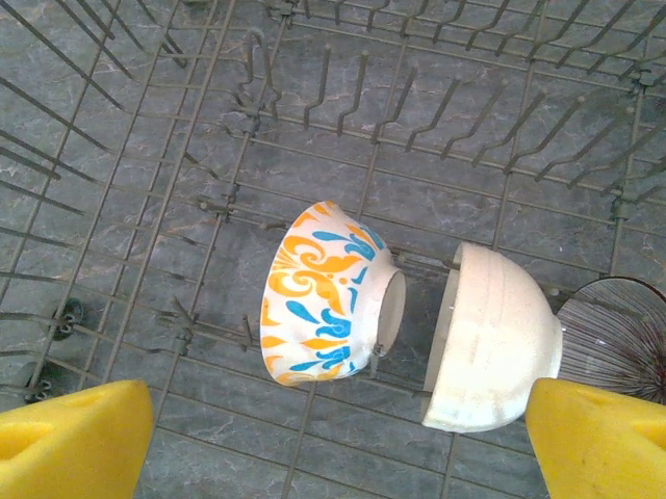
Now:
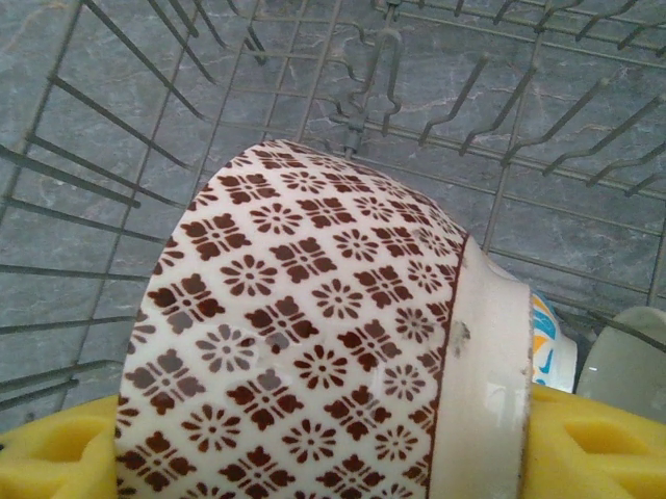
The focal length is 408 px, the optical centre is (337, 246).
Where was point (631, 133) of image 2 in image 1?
[490, 121]
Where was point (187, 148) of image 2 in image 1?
[116, 139]
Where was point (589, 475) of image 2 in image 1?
on the gripper
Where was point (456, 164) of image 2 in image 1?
[346, 148]
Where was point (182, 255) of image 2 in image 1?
moved
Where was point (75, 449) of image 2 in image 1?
on the gripper
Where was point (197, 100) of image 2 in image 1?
[125, 98]
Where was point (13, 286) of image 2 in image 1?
out of view
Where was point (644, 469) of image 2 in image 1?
on the gripper
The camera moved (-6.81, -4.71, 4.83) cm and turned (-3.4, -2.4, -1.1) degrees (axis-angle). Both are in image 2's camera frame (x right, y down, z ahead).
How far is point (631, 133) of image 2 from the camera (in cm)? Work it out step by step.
Same point in image 1: (490, 121)
Lens distortion: small
Without the rotation = (490, 121) rotated by (3.4, 2.4, 1.1) degrees = (516, 95)
Disparity in x = 516 - 631 = -115 px
Pixels from centre = 516 - 337 = 179 px
Depth = (focal length * move right - pixels from centre * move ahead) / disparity = (408 * (-6.81) - 179 * 4.83) / (-115) = (-2778.48 - 864.57) / (-115) = -3643.05 / (-115) = 31.7 cm
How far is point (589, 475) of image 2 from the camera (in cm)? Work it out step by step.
Same point in image 1: it moves with the camera, so can't triangulate
Depth by eye: about 5.8 cm
